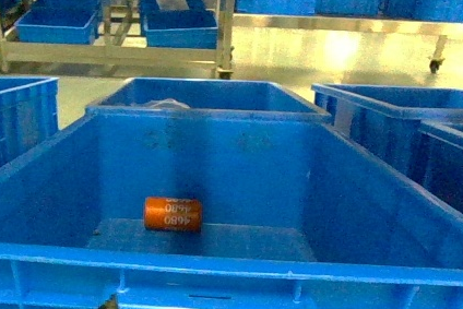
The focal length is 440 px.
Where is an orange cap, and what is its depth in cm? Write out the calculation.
Pixel: (174, 213)
Opposite edges: (143, 213), (201, 215)
Size in the image = √((201 − 143)² + (215 − 213)²) = 58 px
Actual size ≈ 8.0 cm
Distance = focal length × actual size / size in the image = 440 × 8.0 / 58 = 60.7 cm
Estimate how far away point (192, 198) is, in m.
0.63
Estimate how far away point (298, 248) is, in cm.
58.9
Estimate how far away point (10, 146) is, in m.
0.79
